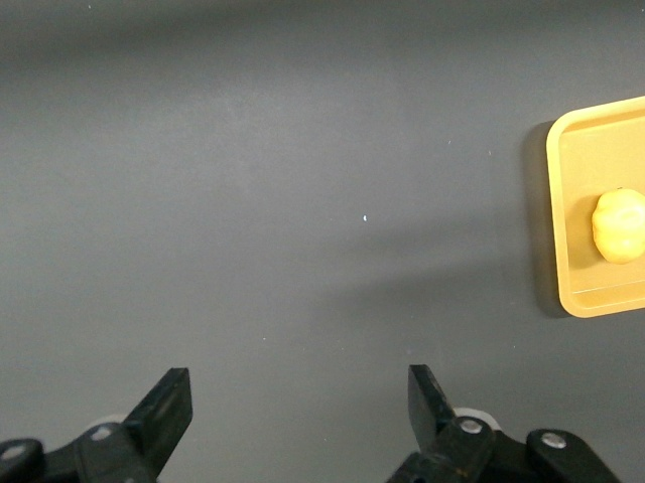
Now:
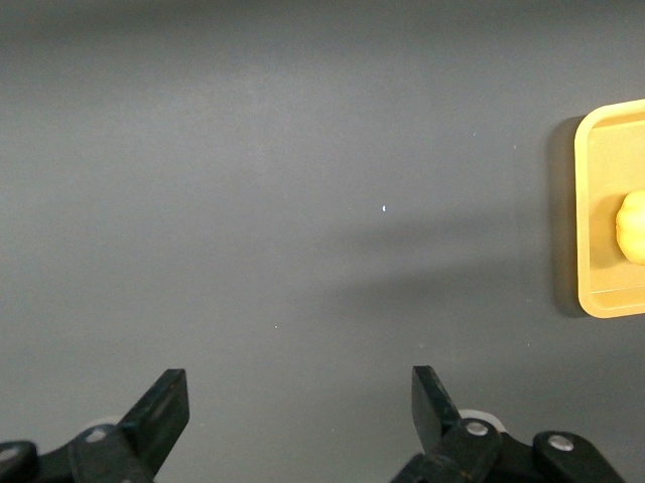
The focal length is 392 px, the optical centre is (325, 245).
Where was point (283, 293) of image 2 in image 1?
[270, 305]
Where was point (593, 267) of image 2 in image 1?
[572, 267]
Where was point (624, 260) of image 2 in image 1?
[602, 259]
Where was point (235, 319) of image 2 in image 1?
[223, 333]
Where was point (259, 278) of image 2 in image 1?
[245, 291]
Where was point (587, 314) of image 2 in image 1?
[569, 314]
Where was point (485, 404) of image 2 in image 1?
[474, 407]
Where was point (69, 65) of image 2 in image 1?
[50, 90]
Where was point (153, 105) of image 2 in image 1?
[135, 125]
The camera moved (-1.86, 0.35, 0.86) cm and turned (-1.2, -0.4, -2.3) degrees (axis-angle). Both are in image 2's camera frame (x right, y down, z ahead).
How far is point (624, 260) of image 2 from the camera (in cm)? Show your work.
In image 1: (602, 259)
Lens distortion: small
Without the rotation = (602, 259) rotated by (1.2, 0.4, 2.3) degrees = (605, 262)
Shift in x = 605 - 624 = -19 px
Pixels from centre = 605 - 325 = 280 px
Depth = (focal length * move right - pixels from centre * move ahead) / shift = (392 * (-1.86) - 280 * 0.86) / (-19) = (-729.12 - 240.8) / (-19) = -969.92 / (-19) = 51.0 cm
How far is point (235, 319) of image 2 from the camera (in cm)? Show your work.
In image 1: (223, 333)
Lens distortion: small
Without the rotation = (223, 333) rotated by (1.2, 0.4, 2.3) degrees = (223, 320)
Shift in x = 223 - 235 = -12 px
Pixels from centre = 223 - 325 = -102 px
Depth = (focal length * move right - pixels from centre * move ahead) / shift = (392 * (-1.86) - (-102) * 0.86) / (-12) = (-729.12 - (-87.72)) / (-12) = -641.4 / (-12) = 53.4 cm
